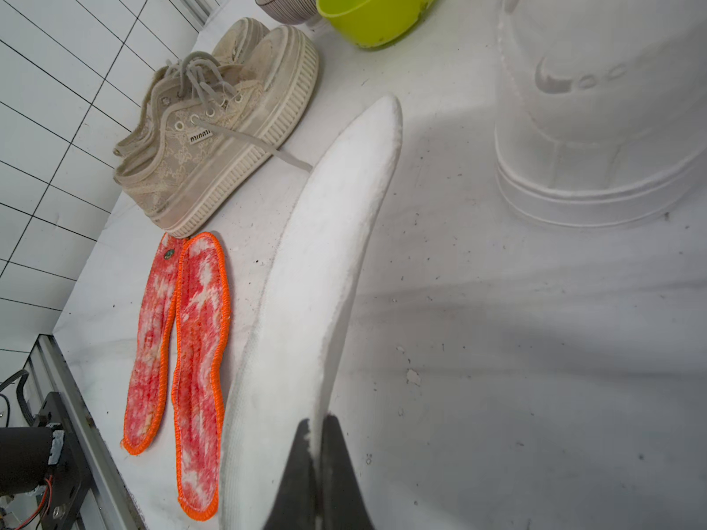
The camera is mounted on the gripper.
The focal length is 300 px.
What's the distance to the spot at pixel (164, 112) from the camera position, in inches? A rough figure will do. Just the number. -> 11
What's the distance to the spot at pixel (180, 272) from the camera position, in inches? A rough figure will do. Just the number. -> 12
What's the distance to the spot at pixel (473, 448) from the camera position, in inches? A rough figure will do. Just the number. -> 6
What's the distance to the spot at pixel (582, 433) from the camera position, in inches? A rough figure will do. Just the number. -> 5
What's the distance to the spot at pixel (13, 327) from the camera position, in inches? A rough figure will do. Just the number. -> 19
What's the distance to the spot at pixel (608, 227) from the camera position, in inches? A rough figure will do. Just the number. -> 6
